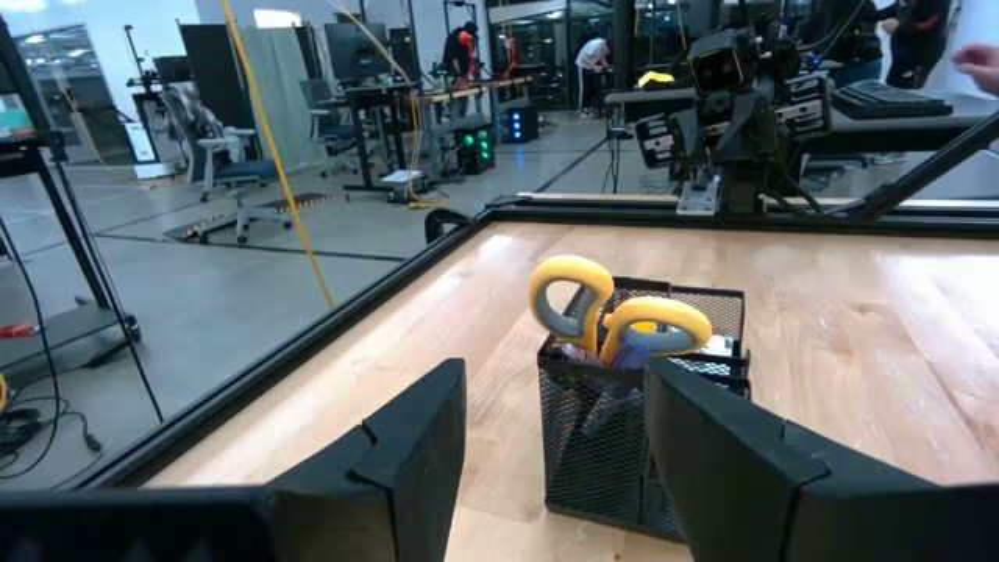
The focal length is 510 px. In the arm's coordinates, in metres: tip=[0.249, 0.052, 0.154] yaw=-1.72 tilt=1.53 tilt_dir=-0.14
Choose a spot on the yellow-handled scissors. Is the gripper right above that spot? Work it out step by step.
Yellow-handled scissors: pixel (643, 311)
Where the gripper would land: below the image
Offset right in the image ≈ 0.042 m
Offset up in the image ≈ 0.084 m
Image right, in the arm's axes = (cos(yaw), sin(yaw)) = (cos(-1.72), sin(-1.72)) = (-0.149, -0.989)
Image up, in the arm's axes = (-sin(yaw), cos(yaw)) = (0.989, -0.149)
Move = offset right × image right + offset up × image up = 0.042 × (-0.149, -0.989) + 0.084 × (0.989, -0.149) = (0.077, -0.054) m
Goal = tip + move = (0.249, 0.052) + (0.077, -0.054) = (0.326, -0.002) m
Length of the move = √(0.077² + (-0.054)²) = 0.094 m
Lined up (within 0.02 m)? 0.094 ≥ 0.02, so no
